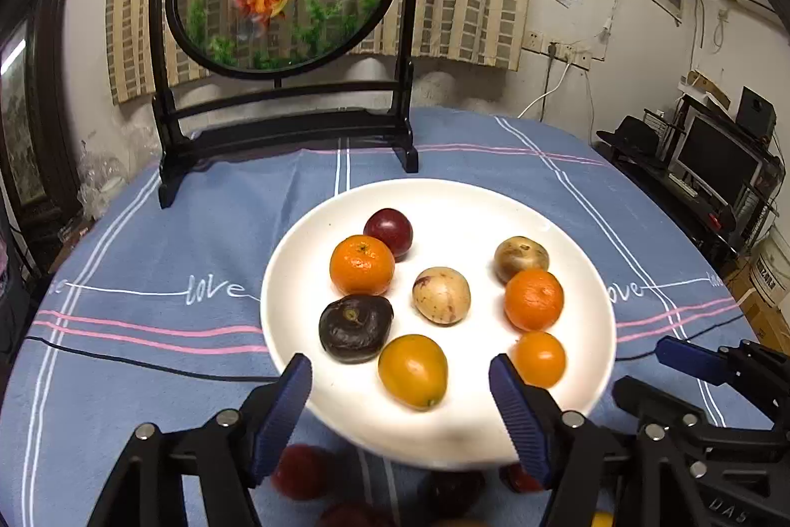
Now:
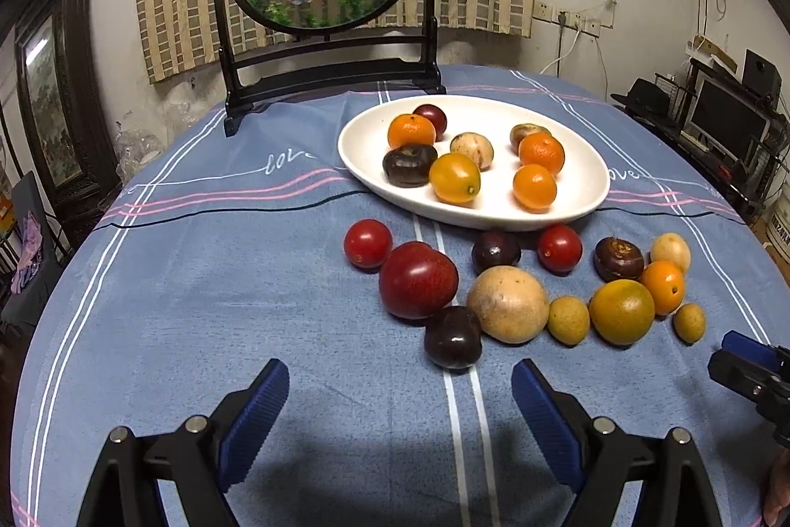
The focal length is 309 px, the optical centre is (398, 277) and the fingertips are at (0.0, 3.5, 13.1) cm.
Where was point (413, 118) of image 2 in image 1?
[364, 248]
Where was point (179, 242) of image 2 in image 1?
[102, 398]
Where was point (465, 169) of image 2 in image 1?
[426, 364]
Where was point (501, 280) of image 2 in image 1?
out of view
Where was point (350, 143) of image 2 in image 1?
[283, 271]
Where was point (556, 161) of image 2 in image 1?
[553, 314]
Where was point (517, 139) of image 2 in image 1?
[505, 269]
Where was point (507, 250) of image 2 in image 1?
[467, 495]
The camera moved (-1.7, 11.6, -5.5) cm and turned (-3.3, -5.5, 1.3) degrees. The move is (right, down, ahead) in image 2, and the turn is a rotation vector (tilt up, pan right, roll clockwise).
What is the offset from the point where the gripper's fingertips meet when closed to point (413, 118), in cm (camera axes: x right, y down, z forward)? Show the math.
In image 1: (364, 248)
Lens distortion: too large to triangulate
Depth by eye ≈ 25.8 cm
Right of the camera ≈ 1.3 cm
Down from the camera ≈ -14.6 cm
From the fingertips = (right, down, depth) − fingertips = (1.3, -14.6, 25.8) − (0.0, 3.5, 13.1) = (1.3, -18.1, 12.7) cm
Between the fingers? no
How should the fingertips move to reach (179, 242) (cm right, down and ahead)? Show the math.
In image 1: (102, 398)
Lens distortion: too large to triangulate
Depth by eye ≈ 21.5 cm
Right of the camera ≈ -18.9 cm
Down from the camera ≈ -3.0 cm
From the fingertips = (right, down, depth) − fingertips = (-18.9, -3.0, 21.5) − (0.0, 3.5, 13.1) = (-18.9, -6.5, 8.4) cm
Between the fingers? no
